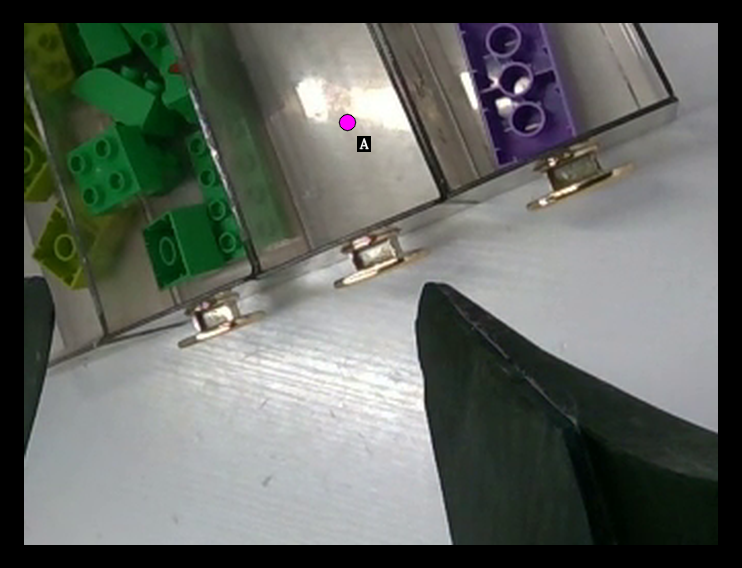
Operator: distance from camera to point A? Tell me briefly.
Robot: About 0.364 m.
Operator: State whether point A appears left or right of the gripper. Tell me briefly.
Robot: My answer: right.
